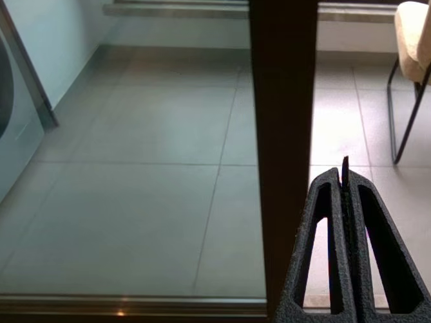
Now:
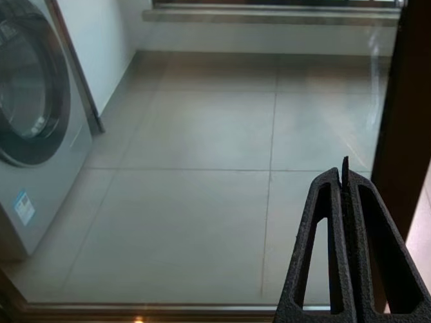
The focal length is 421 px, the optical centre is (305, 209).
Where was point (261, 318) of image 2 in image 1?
[180, 309]
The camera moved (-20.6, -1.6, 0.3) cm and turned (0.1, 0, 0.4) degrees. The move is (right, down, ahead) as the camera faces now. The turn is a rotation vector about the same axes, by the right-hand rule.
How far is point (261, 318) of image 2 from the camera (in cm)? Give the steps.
Match in image 1: (180, 309)
Lens distortion: small
Corrected for the turn = (180, 309) rotated by (-0.1, 0, -0.4) degrees = (181, 311)
Shift in x = 181 - 261 = -80 px
Pixels from centre = 181 - 305 = -124 px
Depth = (focal length * move right - pixels from centre * move ahead) / shift = (421 * (-20.6) - (-124) * 0.3) / (-80) = (-8672.6 - (-37.2)) / (-80) = -8635.4 / (-80) = 107.9 cm
